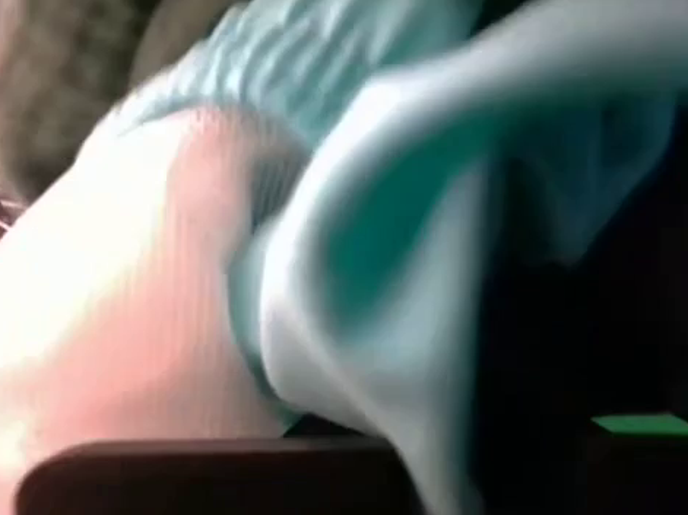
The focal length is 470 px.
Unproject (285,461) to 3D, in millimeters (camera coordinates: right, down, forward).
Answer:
(-4, 15, 35)

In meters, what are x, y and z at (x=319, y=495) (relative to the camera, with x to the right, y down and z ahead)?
(-0.002, 0.018, 0.036)

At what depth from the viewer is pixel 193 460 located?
35mm

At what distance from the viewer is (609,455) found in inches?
1.49

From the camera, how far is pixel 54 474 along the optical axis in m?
0.037

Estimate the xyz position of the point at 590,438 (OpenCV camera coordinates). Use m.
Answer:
(0.022, 0.016, 0.041)

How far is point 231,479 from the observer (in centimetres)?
3.6

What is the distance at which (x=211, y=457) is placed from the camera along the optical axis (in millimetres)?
35

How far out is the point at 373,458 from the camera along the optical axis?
0.035 metres

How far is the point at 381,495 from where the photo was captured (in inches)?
1.41

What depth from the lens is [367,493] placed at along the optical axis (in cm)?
3.6

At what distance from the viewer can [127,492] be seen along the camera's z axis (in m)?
0.037
